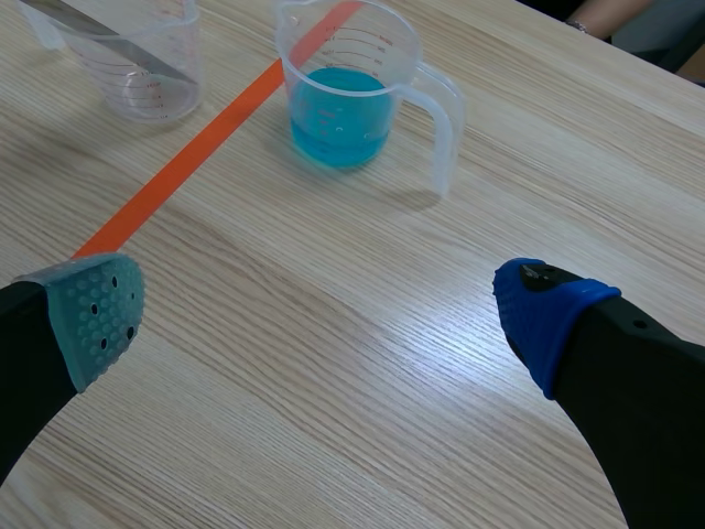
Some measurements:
What is the distance between the camera and point <402, 205>?
About 33.0 centimetres from the camera.

What is the distance between the camera and point <351, 233>?
About 31.4 centimetres from the camera.

What is the distance between the camera and point <53, 484>?
About 22.5 centimetres from the camera.

What is the distance between the camera and point <595, 261>?
About 33.1 centimetres from the camera.

What is the distance between the camera and point <440, 115>?
About 28.0 centimetres from the camera.

What is the distance between the camera and point <473, 408>?
About 27.1 centimetres from the camera.

Guess how far point <531, 280> is from the lens.
That's 9.8 centimetres.

